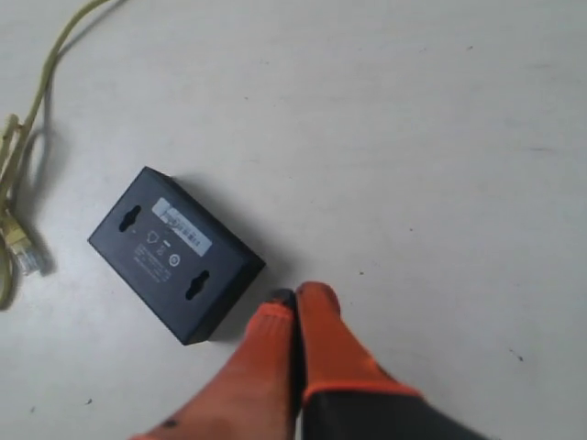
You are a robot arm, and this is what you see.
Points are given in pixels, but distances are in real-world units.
Operator: need distance the spot at (x=226, y=88) to the spot at (x=553, y=174)
No need to be exact.
Robot: It comes to 0.18 m.
Operator: Identify whichever of the spot at (x=50, y=75) and the spot at (x=165, y=304) lies farther from the camera.
Robot: The spot at (x=50, y=75).
Operator: What's the depth to the spot at (x=324, y=281)? No need to be exact.
Robot: 0.23 m from the camera.
Operator: Which one is deeper in the image, the spot at (x=553, y=174) or the spot at (x=167, y=181)?
Robot: The spot at (x=167, y=181) is the more distant one.
